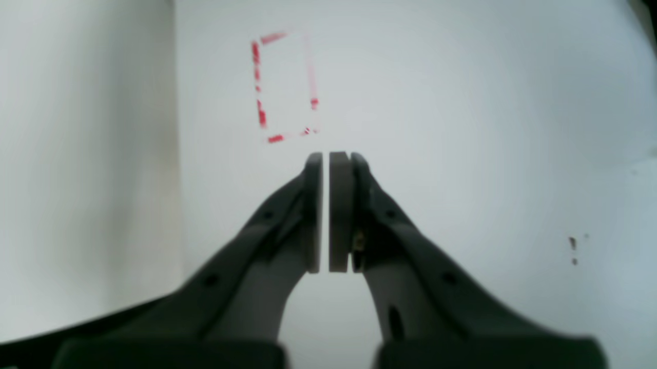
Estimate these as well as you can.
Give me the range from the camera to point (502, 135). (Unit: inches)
Point (502, 135) sits 10.4 in from the camera.
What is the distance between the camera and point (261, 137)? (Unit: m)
From the viewpoint of this photo, point (261, 137) is 0.370 m away.
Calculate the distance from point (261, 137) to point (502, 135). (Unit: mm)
The direct distance between point (261, 137) and point (502, 135) works out to 278 mm.
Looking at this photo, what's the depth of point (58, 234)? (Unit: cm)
In this image, the depth of point (58, 234) is roughly 42.9 cm.
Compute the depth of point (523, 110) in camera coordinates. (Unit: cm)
The depth of point (523, 110) is 25.8 cm.
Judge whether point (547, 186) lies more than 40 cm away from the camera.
Nope
